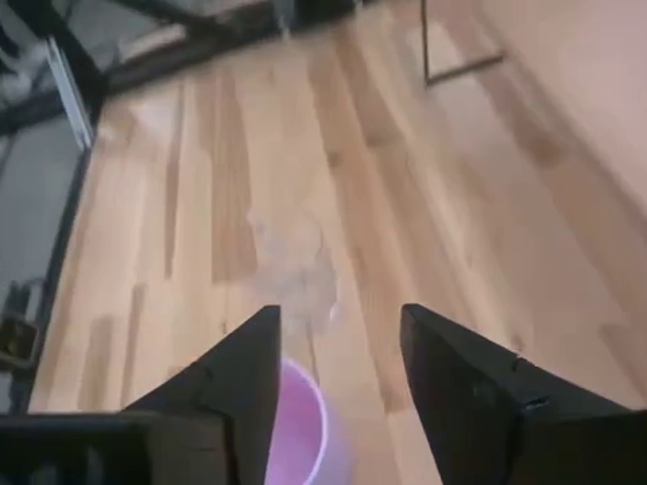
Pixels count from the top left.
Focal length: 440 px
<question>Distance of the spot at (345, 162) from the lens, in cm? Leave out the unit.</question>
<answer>45.9</answer>
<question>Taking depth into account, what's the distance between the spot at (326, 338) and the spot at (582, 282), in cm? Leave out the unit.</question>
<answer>19.3</answer>
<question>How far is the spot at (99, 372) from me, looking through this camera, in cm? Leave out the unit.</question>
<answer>38.2</answer>
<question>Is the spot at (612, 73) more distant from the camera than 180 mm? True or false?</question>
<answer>True.</answer>
